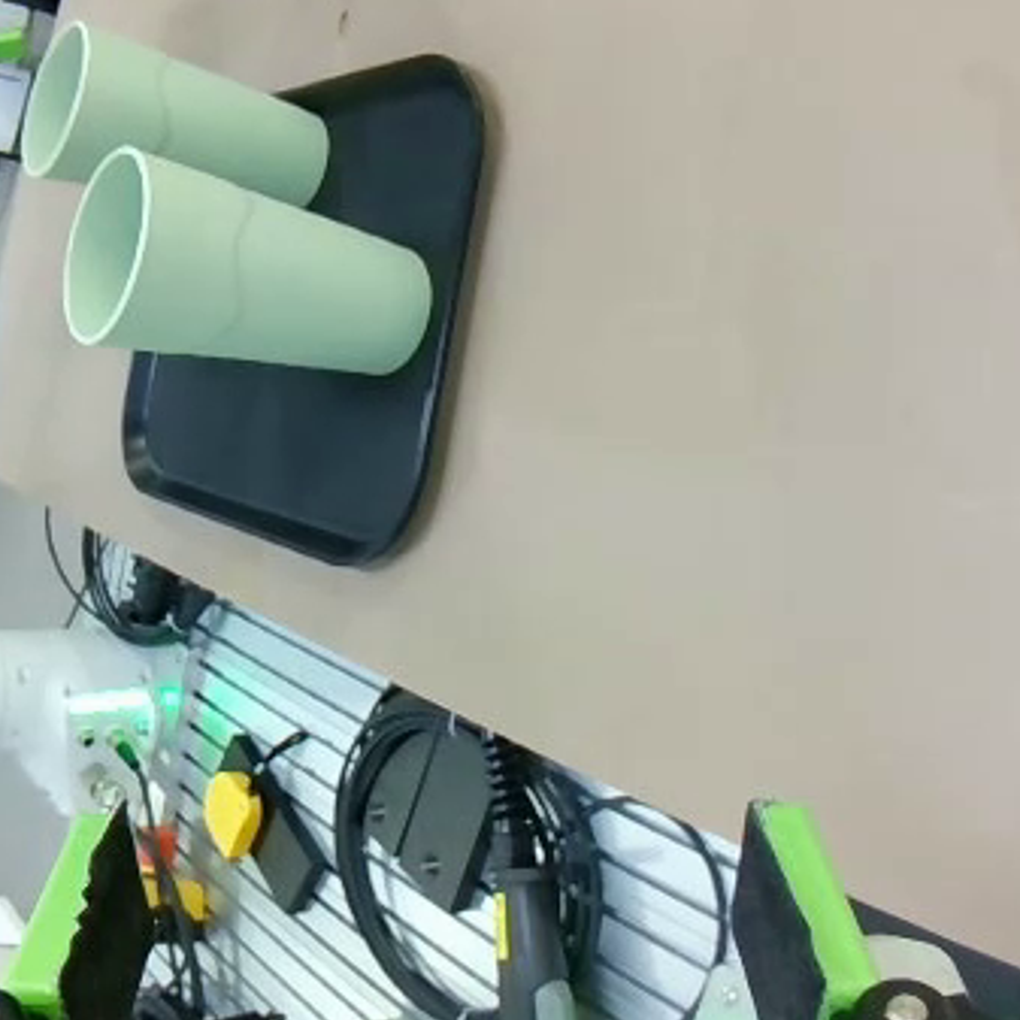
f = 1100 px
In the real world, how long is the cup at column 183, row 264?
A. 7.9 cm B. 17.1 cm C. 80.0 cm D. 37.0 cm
B
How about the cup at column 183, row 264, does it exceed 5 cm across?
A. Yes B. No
A
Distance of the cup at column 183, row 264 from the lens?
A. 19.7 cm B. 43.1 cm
B
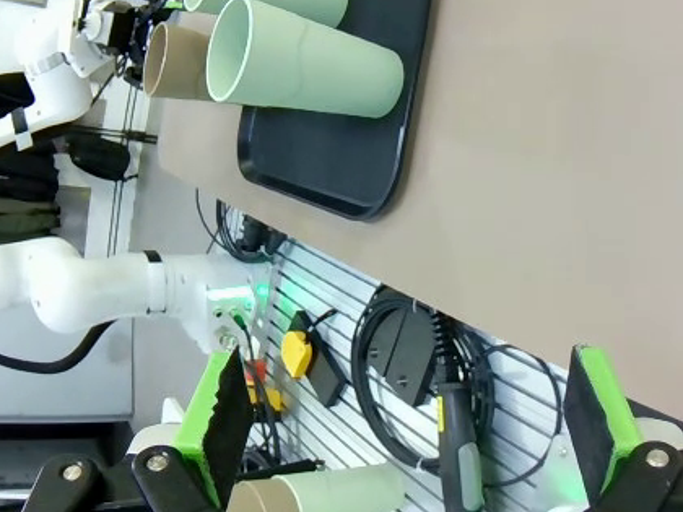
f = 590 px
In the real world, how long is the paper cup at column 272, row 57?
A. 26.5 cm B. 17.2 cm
B
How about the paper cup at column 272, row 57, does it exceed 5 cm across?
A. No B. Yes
B
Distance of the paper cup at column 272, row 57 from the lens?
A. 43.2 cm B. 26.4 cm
A
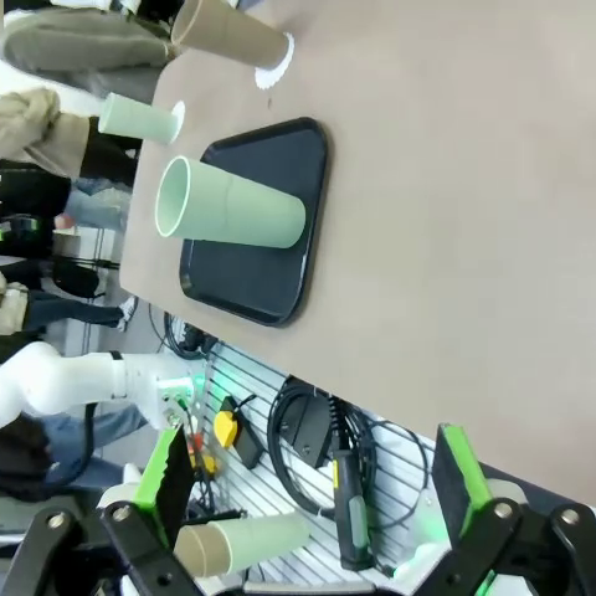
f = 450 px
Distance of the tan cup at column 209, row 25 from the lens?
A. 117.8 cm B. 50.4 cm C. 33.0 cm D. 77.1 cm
B
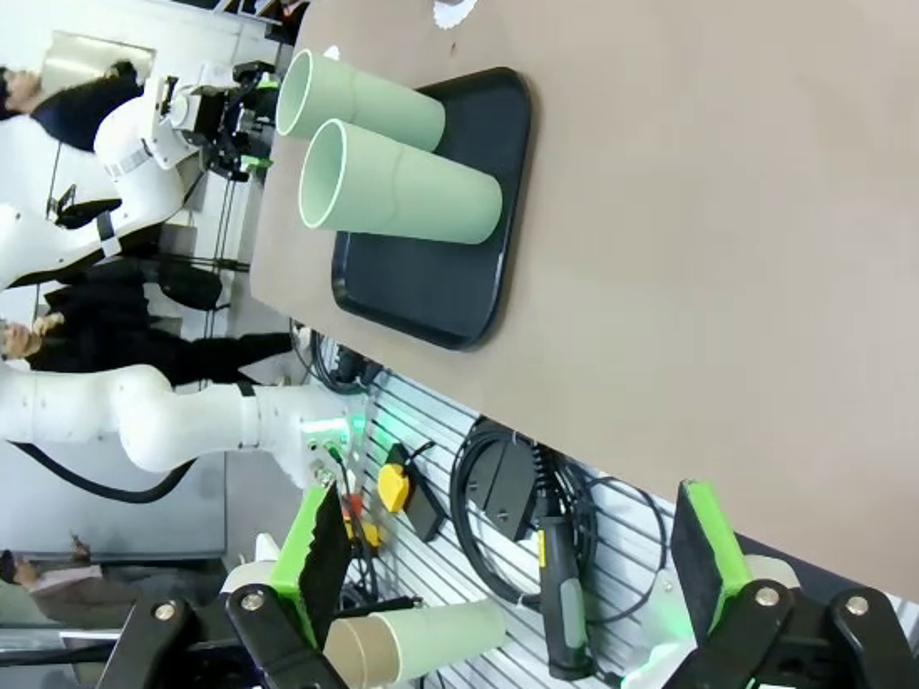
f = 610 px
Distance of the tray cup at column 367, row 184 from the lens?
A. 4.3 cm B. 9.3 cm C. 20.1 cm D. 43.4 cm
D
